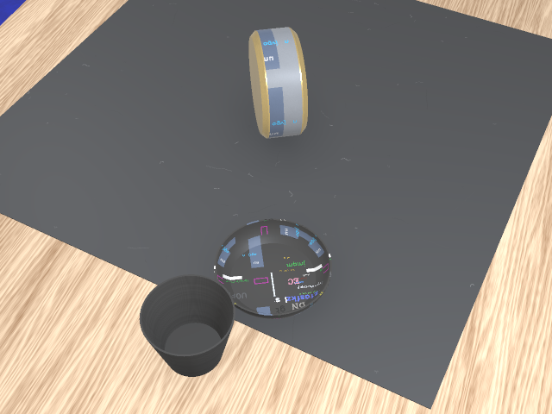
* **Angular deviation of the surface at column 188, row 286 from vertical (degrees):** 13
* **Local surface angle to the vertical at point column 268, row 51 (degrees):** 76
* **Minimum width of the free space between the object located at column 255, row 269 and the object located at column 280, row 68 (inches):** 3.1
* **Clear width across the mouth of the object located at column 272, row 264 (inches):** 3.1
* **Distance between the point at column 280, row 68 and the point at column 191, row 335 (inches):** 8.1
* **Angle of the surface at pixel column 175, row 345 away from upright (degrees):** 90
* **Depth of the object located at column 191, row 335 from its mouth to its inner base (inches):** 1.6
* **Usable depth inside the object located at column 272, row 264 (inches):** 0.6
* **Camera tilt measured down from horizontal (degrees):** 50
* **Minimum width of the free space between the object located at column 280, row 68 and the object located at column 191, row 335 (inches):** 5.9
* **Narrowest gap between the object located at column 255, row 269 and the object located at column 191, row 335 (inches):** 0.5
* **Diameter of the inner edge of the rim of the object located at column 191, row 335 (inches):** 2.2
